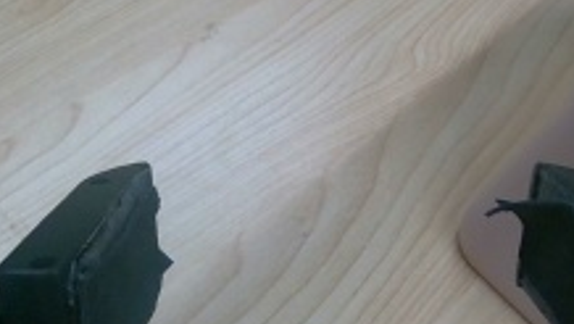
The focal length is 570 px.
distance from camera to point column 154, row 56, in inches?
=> 11.4 inches
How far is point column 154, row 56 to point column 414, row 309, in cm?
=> 17.4 centimetres
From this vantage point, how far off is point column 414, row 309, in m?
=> 0.246 metres
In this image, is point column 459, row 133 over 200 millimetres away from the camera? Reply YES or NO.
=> YES
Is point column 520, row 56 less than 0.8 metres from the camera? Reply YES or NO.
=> YES
